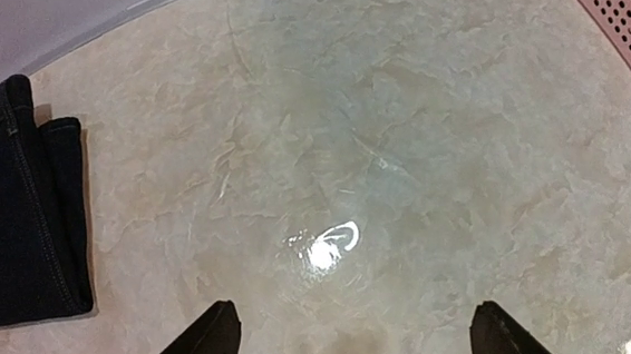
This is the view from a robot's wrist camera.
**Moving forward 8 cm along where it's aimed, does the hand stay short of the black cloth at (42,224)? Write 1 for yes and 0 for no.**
1

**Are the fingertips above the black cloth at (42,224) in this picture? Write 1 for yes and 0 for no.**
0.

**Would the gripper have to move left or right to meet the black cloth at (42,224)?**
Left.

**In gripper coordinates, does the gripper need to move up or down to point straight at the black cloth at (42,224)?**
Down.

